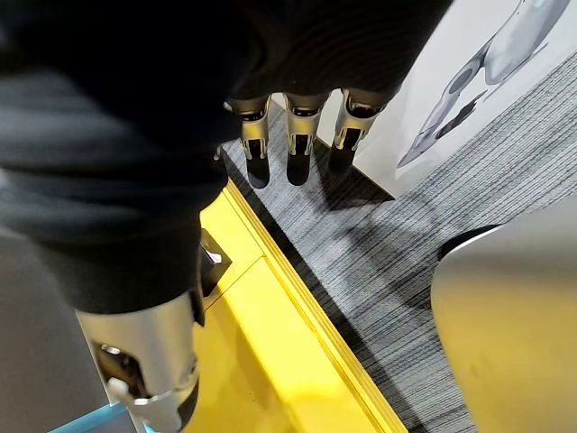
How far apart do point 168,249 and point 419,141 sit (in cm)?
37.7

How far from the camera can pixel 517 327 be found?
0.458ft

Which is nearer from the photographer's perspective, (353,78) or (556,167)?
(353,78)

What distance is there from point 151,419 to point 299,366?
41.1 centimetres

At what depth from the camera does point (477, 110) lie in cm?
38.4

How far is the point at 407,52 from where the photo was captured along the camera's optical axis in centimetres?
6.2

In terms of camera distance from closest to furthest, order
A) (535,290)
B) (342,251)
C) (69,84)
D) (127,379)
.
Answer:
(69,84) → (127,379) → (535,290) → (342,251)

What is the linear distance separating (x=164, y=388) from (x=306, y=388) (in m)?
0.426

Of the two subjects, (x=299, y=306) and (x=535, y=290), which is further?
(x=299, y=306)

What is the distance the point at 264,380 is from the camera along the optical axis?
1.514ft

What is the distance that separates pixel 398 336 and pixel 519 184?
34.8 cm

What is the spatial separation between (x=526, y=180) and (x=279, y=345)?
1.640ft

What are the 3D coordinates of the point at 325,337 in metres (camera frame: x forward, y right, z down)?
(0.425, 0.069, 0.173)

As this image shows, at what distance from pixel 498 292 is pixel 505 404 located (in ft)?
0.204

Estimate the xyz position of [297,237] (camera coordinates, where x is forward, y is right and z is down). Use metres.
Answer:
(0.658, 0.037, 0.026)

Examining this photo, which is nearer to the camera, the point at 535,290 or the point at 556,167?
the point at 535,290

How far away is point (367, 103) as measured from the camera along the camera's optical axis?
0.096 metres

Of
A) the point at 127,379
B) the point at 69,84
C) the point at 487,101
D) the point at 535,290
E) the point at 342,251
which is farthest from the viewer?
the point at 342,251

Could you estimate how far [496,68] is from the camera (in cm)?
29.2

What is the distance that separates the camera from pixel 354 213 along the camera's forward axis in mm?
588

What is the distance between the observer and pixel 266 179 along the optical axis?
17.2cm

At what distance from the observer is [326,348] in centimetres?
42.2

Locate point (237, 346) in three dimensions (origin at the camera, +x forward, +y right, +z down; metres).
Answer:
(0.489, -0.080, 0.216)
